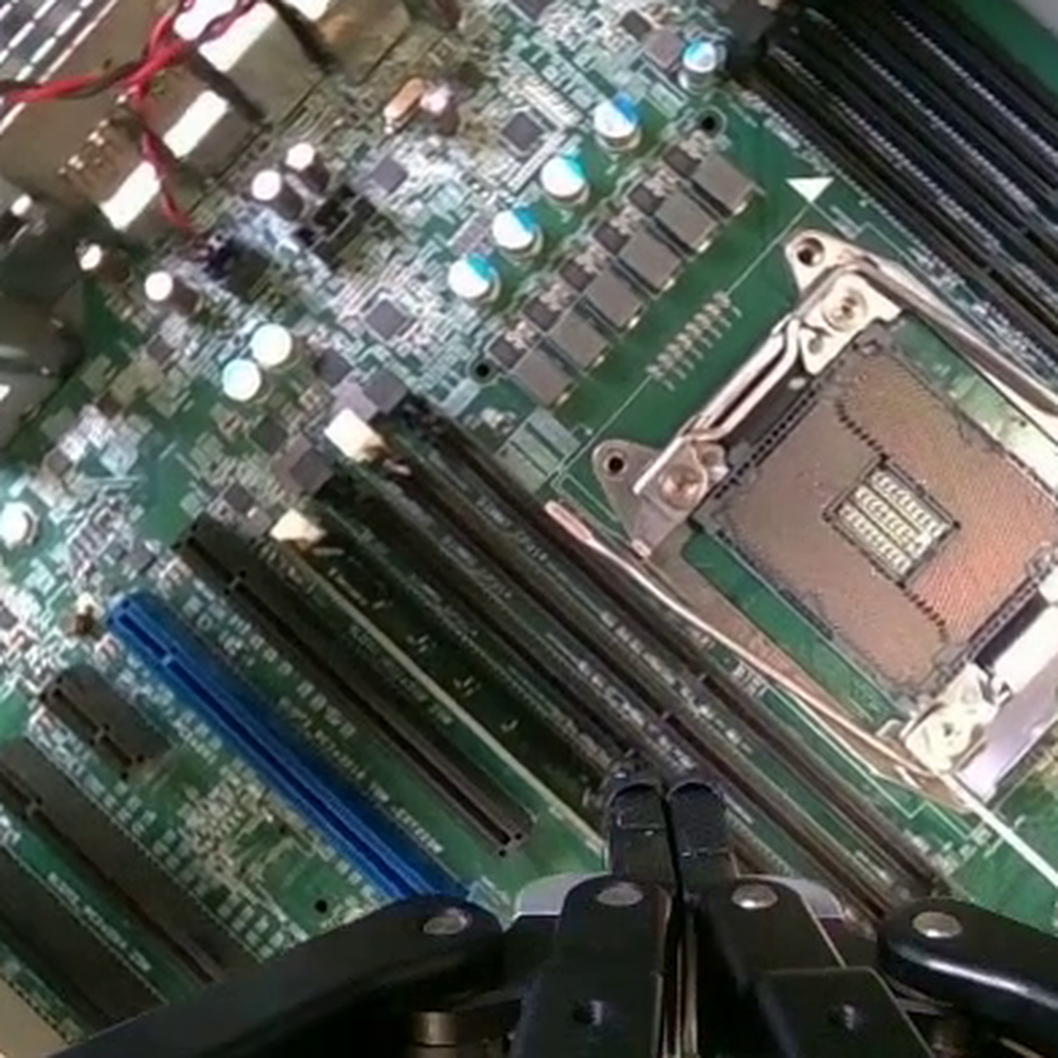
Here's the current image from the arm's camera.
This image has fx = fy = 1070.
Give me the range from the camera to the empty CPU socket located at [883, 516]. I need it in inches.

The camera is 8.2 inches from the empty CPU socket located at [883, 516].

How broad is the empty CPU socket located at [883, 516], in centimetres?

Around 5.8 centimetres, I'd say.

